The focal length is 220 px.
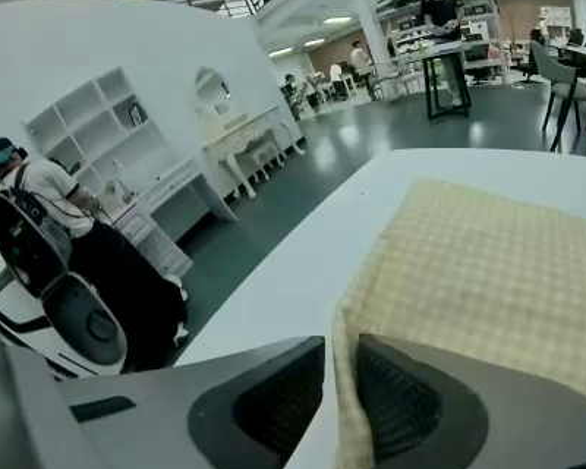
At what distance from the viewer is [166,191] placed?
72.59 inches

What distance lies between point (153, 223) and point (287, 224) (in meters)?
1.069

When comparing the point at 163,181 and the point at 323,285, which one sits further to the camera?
the point at 163,181

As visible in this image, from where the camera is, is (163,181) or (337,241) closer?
(337,241)

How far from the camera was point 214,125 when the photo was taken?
252.8 cm

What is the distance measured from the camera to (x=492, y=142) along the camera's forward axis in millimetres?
1290

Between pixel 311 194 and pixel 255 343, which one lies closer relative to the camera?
pixel 255 343

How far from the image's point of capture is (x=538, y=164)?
155 millimetres

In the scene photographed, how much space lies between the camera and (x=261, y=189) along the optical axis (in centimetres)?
274.2

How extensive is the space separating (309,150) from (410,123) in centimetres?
145.4

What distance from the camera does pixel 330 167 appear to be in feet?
7.600

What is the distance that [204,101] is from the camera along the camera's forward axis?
2.393 meters

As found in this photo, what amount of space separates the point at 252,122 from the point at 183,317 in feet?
6.968

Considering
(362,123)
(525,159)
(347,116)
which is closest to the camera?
(525,159)

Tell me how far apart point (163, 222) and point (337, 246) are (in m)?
2.640

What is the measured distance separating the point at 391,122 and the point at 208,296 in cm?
295.7

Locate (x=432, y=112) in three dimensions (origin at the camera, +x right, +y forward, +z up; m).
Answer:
(1.730, 2.229, 1.593)

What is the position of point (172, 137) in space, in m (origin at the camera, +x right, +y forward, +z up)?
(-1.317, 2.188, 1.003)

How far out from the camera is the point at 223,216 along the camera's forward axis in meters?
2.548

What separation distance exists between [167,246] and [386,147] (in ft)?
7.611

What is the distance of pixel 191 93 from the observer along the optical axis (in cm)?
225.1

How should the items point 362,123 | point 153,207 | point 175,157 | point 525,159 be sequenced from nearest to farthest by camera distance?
point 525,159 → point 153,207 → point 175,157 → point 362,123

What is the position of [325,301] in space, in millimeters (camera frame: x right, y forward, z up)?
(27, 186, -58)
